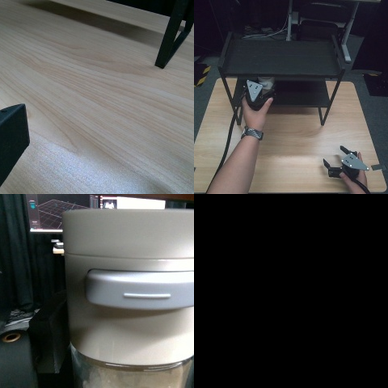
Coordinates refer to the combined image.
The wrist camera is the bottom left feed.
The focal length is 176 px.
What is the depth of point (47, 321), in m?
0.070
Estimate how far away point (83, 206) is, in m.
1.511
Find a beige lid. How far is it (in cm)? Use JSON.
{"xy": [142, 232], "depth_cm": 5.1}
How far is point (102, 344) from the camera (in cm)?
6.4
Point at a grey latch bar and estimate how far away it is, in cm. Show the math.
Pixel: (145, 289)
Edge pixels: (145, 310), (145, 272)
Span in the image = 310 - 272 = 38 px
Physical span: about 1.1 cm
Depth = focal length * physical span / span in the image = 176 * 1.1 / 38 = 5.1 cm
